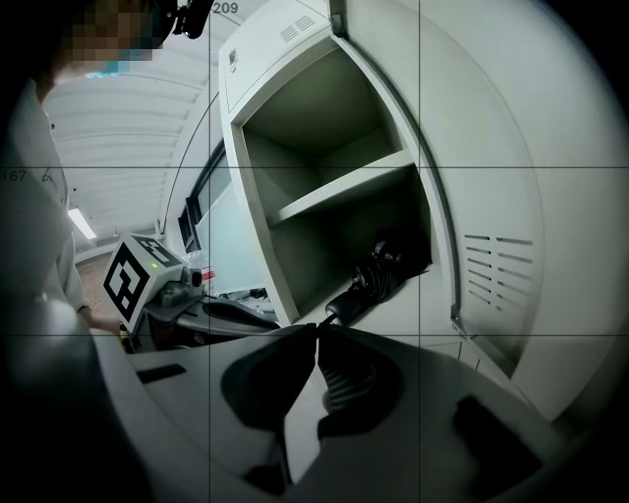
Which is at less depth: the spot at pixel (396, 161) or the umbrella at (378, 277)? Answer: the spot at pixel (396, 161)
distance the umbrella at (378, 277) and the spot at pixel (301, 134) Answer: about 42.4 centimetres
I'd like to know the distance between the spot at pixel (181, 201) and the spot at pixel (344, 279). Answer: about 340.2 centimetres
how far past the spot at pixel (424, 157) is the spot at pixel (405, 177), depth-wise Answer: about 16.0 centimetres
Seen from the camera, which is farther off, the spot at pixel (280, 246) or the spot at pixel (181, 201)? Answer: the spot at pixel (181, 201)
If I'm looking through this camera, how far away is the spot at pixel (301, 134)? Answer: about 35.9 centimetres
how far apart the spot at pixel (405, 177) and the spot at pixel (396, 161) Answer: about 13.6 centimetres
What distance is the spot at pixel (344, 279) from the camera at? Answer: about 41.8 centimetres
